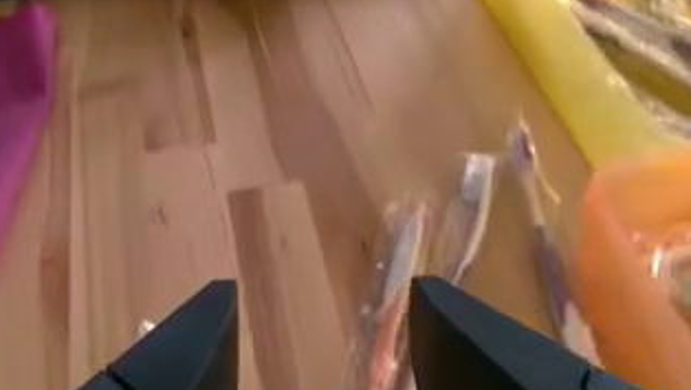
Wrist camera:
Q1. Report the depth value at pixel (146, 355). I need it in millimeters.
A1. 75 mm.

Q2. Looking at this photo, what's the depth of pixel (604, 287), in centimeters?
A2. 34.2 cm.

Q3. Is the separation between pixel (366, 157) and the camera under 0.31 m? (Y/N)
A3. N.

